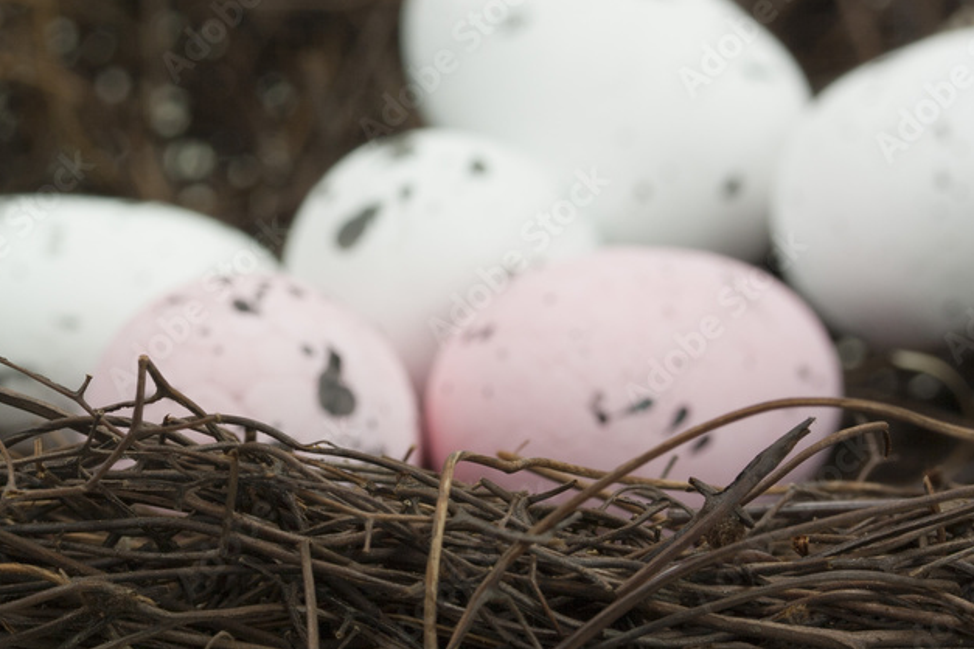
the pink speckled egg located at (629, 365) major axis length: 0.029 m
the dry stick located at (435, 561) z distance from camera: 0.099 m
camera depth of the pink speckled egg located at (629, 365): 0.127 m
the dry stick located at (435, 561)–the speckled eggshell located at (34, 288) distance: 0.053 m
